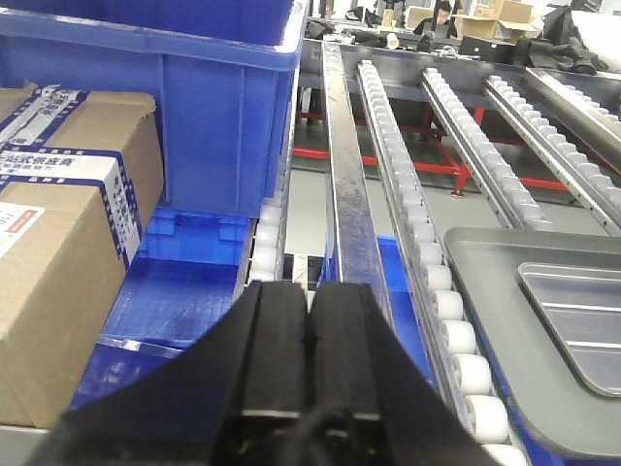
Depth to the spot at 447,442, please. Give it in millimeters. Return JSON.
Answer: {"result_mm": 64}
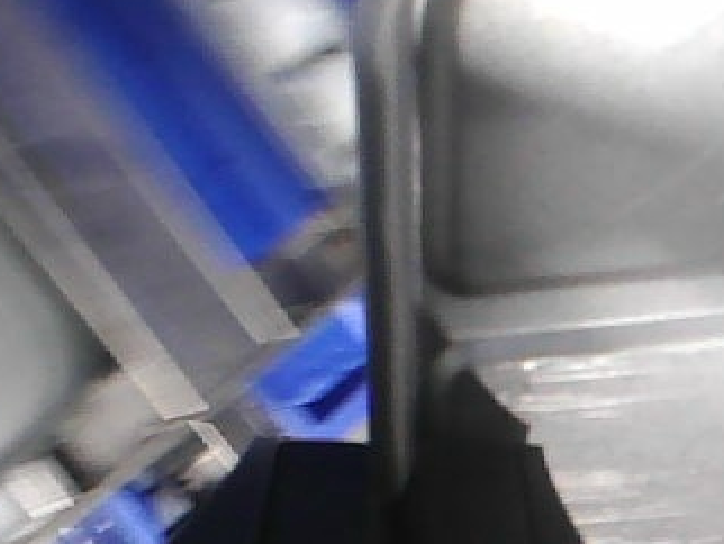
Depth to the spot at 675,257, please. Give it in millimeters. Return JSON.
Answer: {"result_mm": 136}
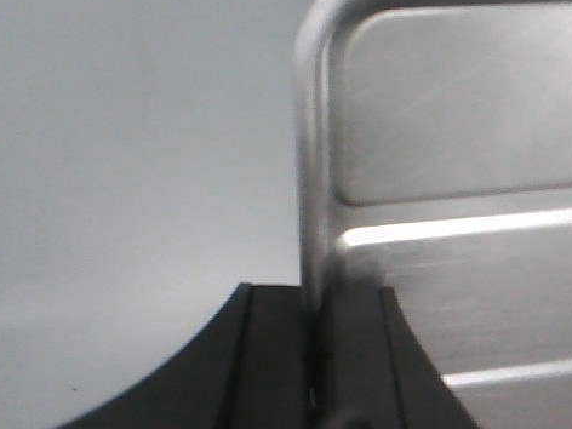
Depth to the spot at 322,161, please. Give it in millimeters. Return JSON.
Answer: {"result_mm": 112}
